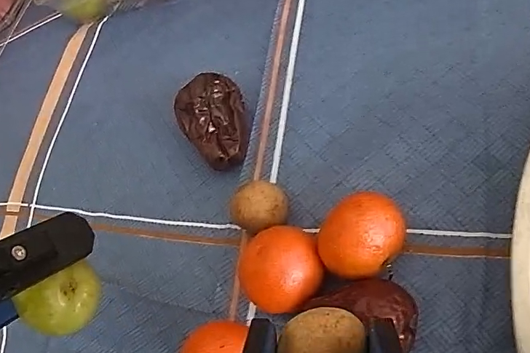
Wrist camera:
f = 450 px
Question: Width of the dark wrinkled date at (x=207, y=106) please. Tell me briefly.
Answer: Close to 0.035 m.

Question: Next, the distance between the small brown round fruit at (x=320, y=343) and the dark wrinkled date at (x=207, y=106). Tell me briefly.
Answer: Best guess: 0.150 m.

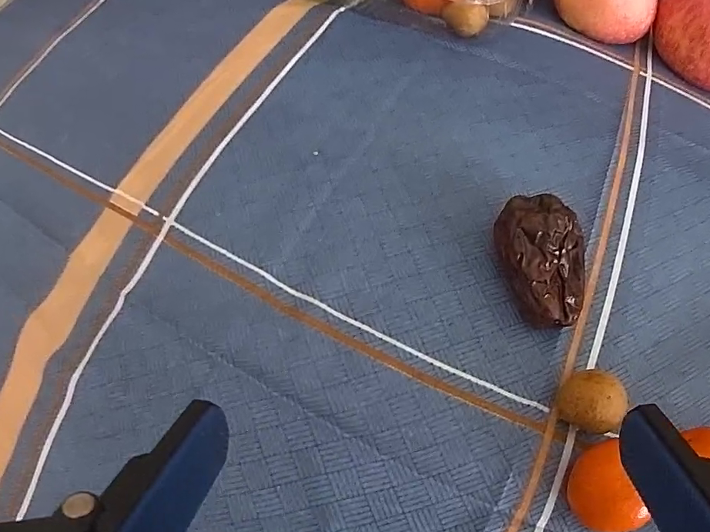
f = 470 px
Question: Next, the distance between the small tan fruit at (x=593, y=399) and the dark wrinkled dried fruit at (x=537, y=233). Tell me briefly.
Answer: Best guess: 0.067 m.

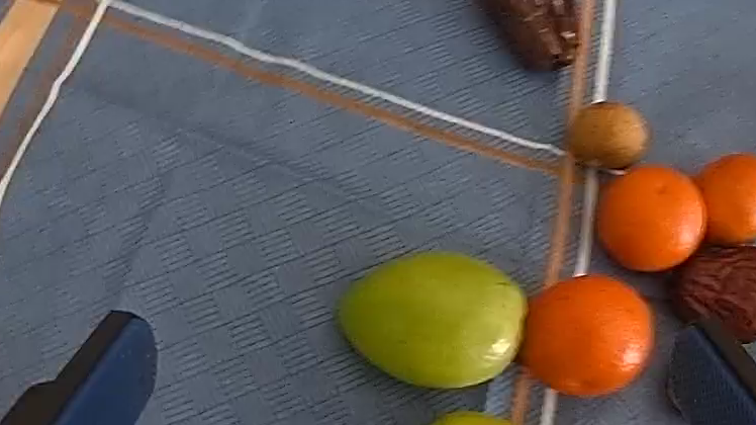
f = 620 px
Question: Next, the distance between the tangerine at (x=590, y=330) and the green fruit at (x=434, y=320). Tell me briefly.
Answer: Best guess: 0.045 m.

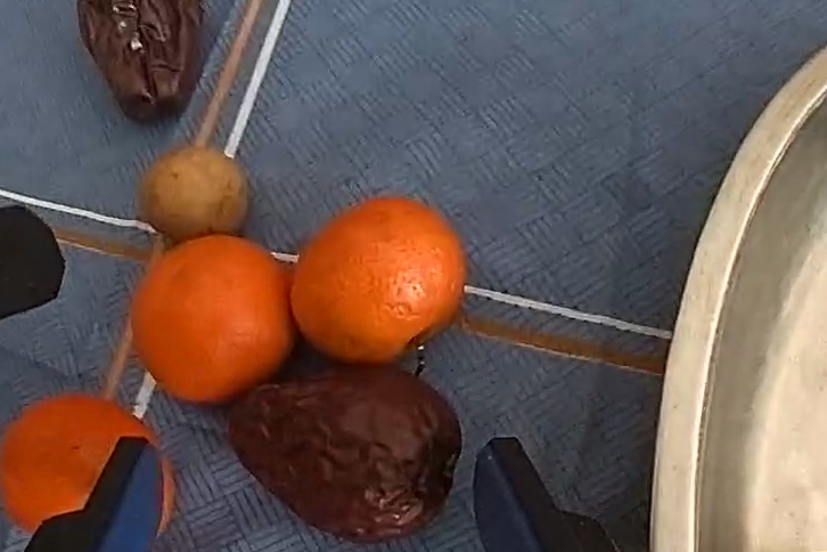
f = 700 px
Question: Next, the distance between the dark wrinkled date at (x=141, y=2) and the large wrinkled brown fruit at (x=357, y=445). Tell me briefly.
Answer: Best guess: 0.135 m.

